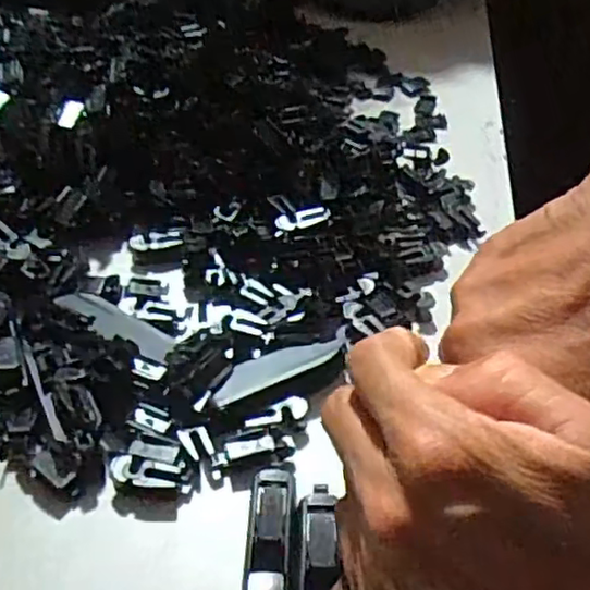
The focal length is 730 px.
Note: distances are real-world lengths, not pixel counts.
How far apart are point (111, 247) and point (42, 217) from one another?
1.43 inches

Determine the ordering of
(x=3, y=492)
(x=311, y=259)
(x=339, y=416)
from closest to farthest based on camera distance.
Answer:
(x=339, y=416)
(x=3, y=492)
(x=311, y=259)

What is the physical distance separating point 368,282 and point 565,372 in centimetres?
15.5

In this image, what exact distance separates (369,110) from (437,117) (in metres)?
0.045

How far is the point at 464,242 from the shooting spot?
38.6 cm

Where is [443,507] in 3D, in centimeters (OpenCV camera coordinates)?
(3.7, 5.3, 18.3)

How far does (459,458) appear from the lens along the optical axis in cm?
18.2

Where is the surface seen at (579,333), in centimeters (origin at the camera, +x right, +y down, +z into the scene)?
(8.1, 1.1, 20.5)

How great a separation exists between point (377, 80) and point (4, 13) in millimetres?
260

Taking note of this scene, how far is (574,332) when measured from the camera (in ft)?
0.674

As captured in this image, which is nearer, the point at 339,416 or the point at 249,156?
the point at 339,416

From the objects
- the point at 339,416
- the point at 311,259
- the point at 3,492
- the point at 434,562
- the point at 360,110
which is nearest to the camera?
the point at 434,562

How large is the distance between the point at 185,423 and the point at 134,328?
0.175ft

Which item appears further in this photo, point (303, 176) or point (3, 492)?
point (303, 176)

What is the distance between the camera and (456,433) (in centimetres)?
18.6

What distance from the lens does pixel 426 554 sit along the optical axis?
18.9 cm

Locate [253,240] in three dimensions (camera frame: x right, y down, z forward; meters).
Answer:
(-0.021, -0.028, 0.361)

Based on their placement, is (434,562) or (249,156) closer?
(434,562)

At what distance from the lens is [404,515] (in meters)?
0.186

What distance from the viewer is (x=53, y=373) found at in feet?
0.979

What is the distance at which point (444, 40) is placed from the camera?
59.2 centimetres

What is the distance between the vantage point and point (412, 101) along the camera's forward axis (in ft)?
1.598
